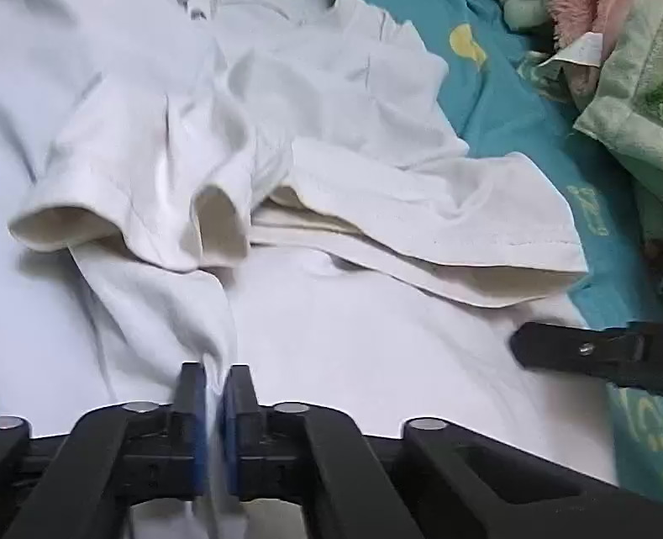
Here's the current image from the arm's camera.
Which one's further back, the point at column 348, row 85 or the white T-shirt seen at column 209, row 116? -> That would be the point at column 348, row 85.
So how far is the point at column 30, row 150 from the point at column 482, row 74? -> I get 38.6 centimetres.
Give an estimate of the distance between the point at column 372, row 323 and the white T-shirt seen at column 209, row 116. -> Around 8.9 centimetres, point to point.
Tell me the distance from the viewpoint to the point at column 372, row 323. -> Somewhere near 21.3 centimetres.
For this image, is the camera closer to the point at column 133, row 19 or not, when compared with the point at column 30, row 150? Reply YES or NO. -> NO
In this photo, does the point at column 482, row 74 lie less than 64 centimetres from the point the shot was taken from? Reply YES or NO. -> YES
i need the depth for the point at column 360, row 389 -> 19.7 centimetres or so.
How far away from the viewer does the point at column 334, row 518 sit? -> Looks like 7.3 centimetres.
